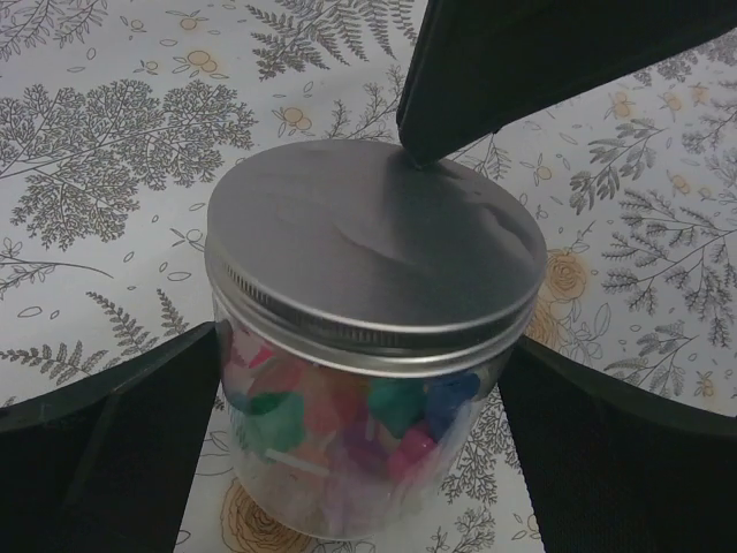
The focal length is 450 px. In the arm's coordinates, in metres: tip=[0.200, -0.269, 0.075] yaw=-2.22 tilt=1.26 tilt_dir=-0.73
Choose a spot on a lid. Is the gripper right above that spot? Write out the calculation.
Lid: pixel (362, 252)
Going straight down, the gripper lands at: (355, 335)
Offset right in the image ≈ -0.012 m
Offset up in the image ≈ 0.002 m
Image right, in the arm's axes = (cos(yaw), sin(yaw)) = (cos(-2.22), sin(-2.22)) = (-0.605, -0.797)
Image up, in the arm's axes = (-sin(yaw), cos(yaw)) = (0.797, -0.605)
Move = offset right · image right + offset up · image up = -0.012 · (-0.605, -0.797) + 0.002 · (0.797, -0.605) = (0.009, 0.008) m
Target = tip + move = (0.200, -0.269) + (0.009, 0.008) = (0.209, -0.261) m
Length of the move = √(0.009² + 0.008²) = 0.012 m
Lined up (within 0.02 m)? 0.012 < 0.02, so yes
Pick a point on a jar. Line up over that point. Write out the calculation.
Jar: pixel (374, 281)
Going straight down, the gripper lands at: (355, 335)
Offset right in the image ≈ -0.010 m (measured in the arm's xy plane; from this camera angle, the point appears right of the landing spot)
Offset up in the image ≈ -0.005 m (measured in the arm's xy plane; from this camera angle, the point appears above the landing spot)
Image right, in the arm's axes = (cos(yaw), sin(yaw)) = (cos(-2.22), sin(-2.22)) = (-0.605, -0.797)
Image up, in the arm's axes = (-sin(yaw), cos(yaw)) = (0.797, -0.605)
Move = offset right · image right + offset up · image up = -0.010 · (-0.605, -0.797) + (-0.005) · (0.797, -0.605) = (0.002, 0.011) m
Target = tip + move = (0.200, -0.269) + (0.002, 0.011) = (0.202, -0.258) m
Length of the move = √(0.002² + 0.011²) = 0.011 m
Lined up already (within 0.02 m)? 0.011 < 0.02, so yes
